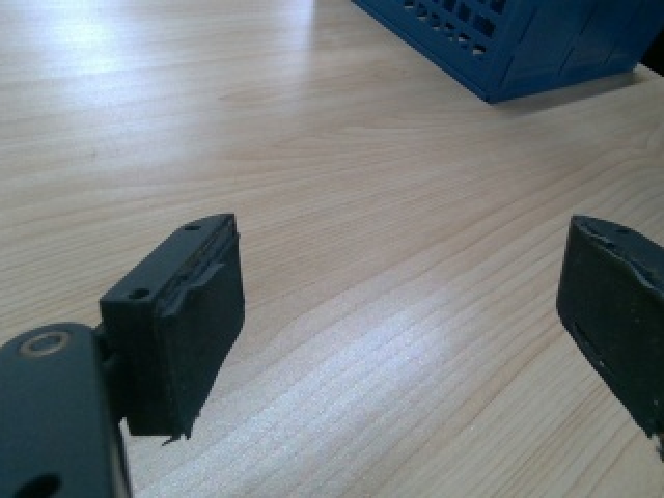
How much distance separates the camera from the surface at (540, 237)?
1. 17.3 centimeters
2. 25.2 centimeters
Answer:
2
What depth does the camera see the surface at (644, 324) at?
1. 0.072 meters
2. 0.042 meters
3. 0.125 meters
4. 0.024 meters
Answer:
1
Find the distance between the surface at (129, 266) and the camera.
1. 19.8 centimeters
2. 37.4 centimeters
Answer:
1
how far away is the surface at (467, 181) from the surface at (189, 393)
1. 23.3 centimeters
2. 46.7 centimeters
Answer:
1
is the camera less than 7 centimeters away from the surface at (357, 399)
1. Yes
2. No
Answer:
2
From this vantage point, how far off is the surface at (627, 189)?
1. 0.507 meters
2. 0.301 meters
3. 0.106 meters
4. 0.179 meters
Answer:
2
